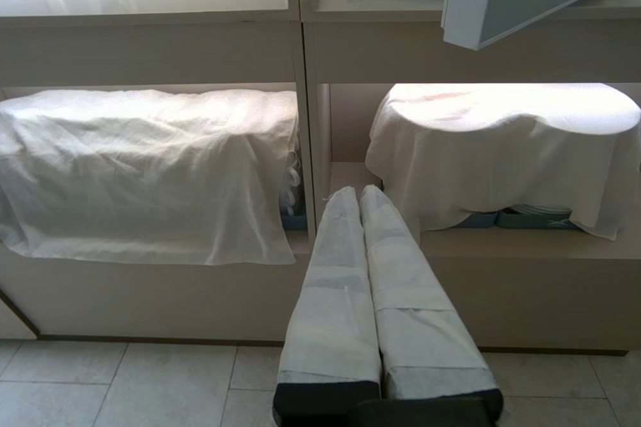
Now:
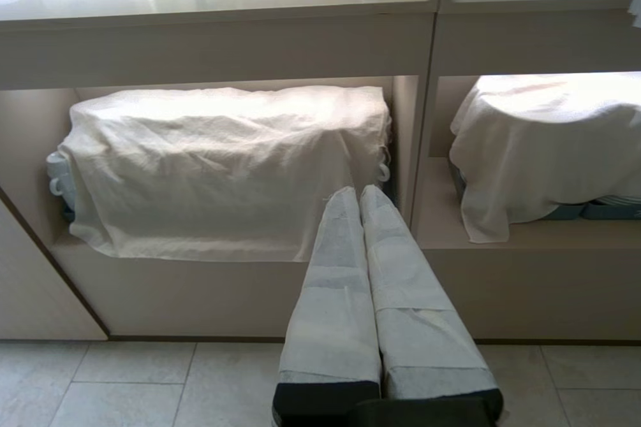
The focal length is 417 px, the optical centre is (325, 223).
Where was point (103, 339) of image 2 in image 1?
[33, 338]
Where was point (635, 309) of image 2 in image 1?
[554, 318]
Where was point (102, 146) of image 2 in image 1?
[17, 146]
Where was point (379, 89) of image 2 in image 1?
[294, 94]
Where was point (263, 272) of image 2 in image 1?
[179, 274]
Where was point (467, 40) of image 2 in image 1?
[337, 49]
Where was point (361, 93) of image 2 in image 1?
[279, 98]
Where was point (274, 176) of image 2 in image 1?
[184, 179]
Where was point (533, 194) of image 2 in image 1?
[442, 201]
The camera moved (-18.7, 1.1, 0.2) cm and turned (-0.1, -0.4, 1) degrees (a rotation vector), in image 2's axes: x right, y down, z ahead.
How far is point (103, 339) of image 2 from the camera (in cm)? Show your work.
Match in image 1: (33, 338)
Lens distortion: small
Corrected for the turn = (33, 338) rotated by (0.1, 0.4, -1) degrees = (39, 342)
Parallax in x = 39 − 103 = -64 px
Pixels from centre = 39 − 325 = -286 px
Depth = (focal length × move right − pixels from centre × move ahead) / parallax = (417 × (-18.7) − (-286) × 0.2) / (-64) = (-7797.9 − (-57.2)) / (-64) = -7740.7 / (-64) = 120.9 cm
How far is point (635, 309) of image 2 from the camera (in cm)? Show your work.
Match in image 1: (554, 318)
Lens distortion: small
Corrected for the turn = (554, 318) rotated by (0.1, 0.4, -1) degrees = (559, 314)
Parallax in x = 559 − 635 = -76 px
Pixels from centre = 559 − 325 = 234 px
Depth = (focal length × move right − pixels from centre × move ahead) / parallax = (417 × (-18.7) − 234 × 0.2) / (-76) = (-7797.9 − 46.8) / (-76) = -7844.7 / (-76) = 103.2 cm
